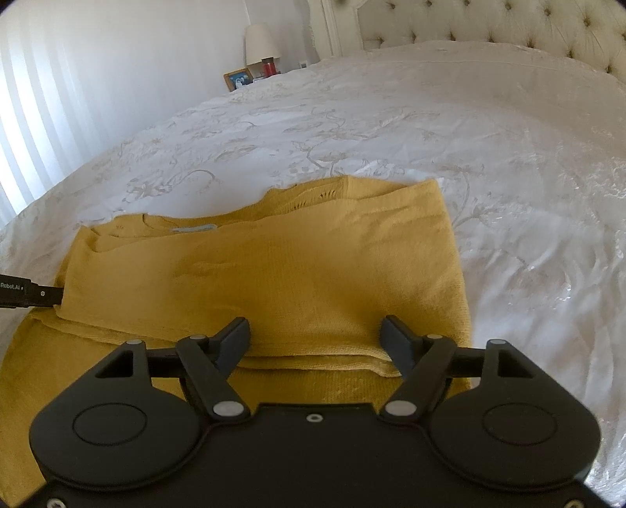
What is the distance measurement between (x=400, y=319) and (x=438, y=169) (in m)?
0.175

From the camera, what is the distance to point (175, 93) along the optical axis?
1.195 meters

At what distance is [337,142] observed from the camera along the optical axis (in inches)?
12.82

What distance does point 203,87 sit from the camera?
129.3 centimetres

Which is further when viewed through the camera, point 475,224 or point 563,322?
point 475,224

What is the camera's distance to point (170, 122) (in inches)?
26.28

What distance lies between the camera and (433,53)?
65.3 cm

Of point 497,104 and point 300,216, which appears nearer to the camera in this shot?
point 300,216

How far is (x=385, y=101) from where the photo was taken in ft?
1.486

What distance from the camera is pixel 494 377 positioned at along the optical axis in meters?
0.062

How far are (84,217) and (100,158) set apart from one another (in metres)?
0.393

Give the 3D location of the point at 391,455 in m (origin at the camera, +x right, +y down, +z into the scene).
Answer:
(0.013, 0.036, 0.044)

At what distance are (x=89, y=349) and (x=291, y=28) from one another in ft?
5.480

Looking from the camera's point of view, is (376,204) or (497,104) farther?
(497,104)

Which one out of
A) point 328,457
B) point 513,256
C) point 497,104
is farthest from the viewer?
point 497,104

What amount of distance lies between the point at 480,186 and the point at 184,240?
0.255 m

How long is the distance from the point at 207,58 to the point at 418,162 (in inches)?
61.35

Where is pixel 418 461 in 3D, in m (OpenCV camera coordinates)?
(0.018, 0.036, 0.041)

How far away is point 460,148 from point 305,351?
0.275 metres

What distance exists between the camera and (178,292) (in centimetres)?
17.8

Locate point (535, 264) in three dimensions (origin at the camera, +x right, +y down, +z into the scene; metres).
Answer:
(0.136, 0.002, 0.146)

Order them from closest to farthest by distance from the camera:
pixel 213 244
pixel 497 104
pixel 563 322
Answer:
pixel 563 322, pixel 213 244, pixel 497 104

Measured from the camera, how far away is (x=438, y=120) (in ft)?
1.147
